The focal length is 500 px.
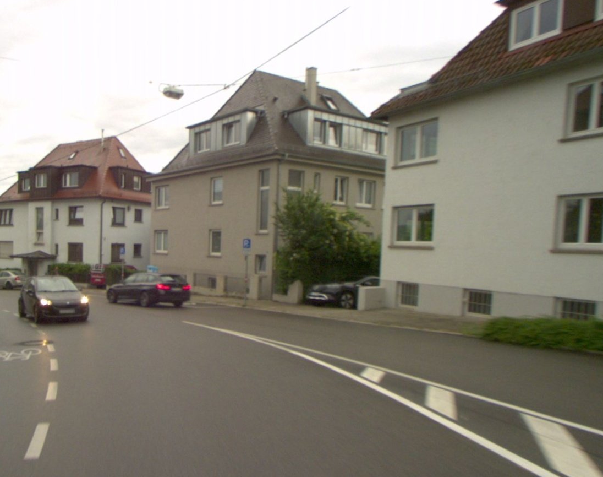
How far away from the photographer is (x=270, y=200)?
26.3 meters

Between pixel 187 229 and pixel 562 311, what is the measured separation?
20494 mm

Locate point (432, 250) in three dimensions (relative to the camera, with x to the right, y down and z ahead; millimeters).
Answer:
(4128, 496, 19603)

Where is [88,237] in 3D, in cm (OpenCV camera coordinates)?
(-1712, -30, 3741)

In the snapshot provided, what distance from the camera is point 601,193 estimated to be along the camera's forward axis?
52.2 ft

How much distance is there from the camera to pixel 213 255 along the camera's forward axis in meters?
29.6

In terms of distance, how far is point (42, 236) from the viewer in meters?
39.3

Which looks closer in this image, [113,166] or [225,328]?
[225,328]

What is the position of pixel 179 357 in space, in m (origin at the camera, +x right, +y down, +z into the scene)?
(-2.40, 2.29, 9.38)

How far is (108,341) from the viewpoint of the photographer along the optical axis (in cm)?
1096

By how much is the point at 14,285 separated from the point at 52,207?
813cm

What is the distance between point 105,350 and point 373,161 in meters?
24.4

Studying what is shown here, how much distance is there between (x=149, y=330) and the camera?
13.2 meters

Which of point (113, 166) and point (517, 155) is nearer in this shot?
point (517, 155)

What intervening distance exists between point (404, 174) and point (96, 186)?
87.2 ft

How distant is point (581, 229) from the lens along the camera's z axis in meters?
17.4

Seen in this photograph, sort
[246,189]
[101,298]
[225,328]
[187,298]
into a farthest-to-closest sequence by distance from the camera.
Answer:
[246,189], [101,298], [187,298], [225,328]

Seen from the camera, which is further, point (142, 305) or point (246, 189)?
point (246, 189)

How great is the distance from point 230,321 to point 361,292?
6.36m

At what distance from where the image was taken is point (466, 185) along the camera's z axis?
61.8 ft

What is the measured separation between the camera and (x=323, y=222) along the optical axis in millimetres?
22767

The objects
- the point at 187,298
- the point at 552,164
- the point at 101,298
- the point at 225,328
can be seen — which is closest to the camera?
the point at 225,328

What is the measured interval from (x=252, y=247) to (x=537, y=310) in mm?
13805
